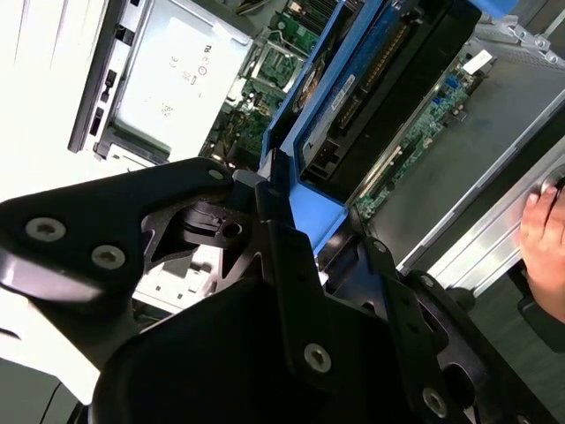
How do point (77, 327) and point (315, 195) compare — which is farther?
point (315, 195)

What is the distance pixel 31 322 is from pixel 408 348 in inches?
3.09

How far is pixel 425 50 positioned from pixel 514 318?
208.9 cm

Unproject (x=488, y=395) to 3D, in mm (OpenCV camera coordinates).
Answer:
(54, 49, 91)

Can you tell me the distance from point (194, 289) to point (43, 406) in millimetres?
904

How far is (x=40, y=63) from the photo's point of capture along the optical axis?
26.7 centimetres

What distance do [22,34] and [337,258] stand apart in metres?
0.289

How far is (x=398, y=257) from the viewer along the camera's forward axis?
379 mm

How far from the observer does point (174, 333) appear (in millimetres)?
65

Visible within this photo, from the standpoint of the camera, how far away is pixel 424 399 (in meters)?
0.069

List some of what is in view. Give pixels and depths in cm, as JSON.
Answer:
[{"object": "blue rail", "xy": [320, 216], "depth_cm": 14.3}]

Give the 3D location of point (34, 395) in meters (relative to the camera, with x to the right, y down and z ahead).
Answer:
(-0.781, 0.586, 1.095)

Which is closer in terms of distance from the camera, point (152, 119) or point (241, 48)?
point (241, 48)

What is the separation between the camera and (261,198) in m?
0.112

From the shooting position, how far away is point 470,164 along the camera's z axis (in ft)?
1.161

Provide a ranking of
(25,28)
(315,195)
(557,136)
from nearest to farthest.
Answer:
(315,195) < (25,28) < (557,136)

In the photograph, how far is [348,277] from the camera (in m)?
0.125

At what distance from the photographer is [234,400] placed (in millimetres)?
59
